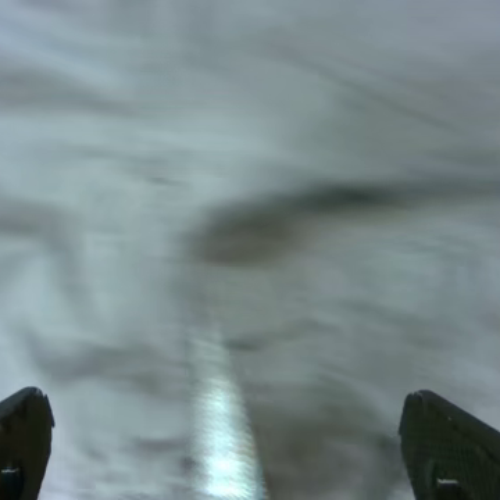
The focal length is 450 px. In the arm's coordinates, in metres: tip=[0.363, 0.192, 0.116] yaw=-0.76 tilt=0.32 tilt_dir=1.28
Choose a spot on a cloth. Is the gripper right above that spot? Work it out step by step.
Cloth: pixel (36, 138)
Spot straight below the gripper: (264, 283)
Gap right in the picture: about -0.116 m
Gap up in the picture: about 0.070 m
Picture right, in the arm's axes = (cos(yaw), sin(yaw)) = (cos(-0.76), sin(-0.76)) = (0.725, -0.689)
Picture up, in the arm's axes = (-sin(yaw), cos(yaw)) = (0.689, 0.725)
Move = gap right * picture right + gap up * picture up = -0.116 * (0.725, -0.689) + 0.070 * (0.689, 0.725) = (-0.036, 0.131) m
Goal = tip + move = (0.363, 0.192) + (-0.036, 0.131) = (0.327, 0.323) m
Length of the move = sqrt((-0.036)^2 + 0.131^2) = 0.136 m
Lined up (within 0.02 m)? 0.136 >= 0.02, so no
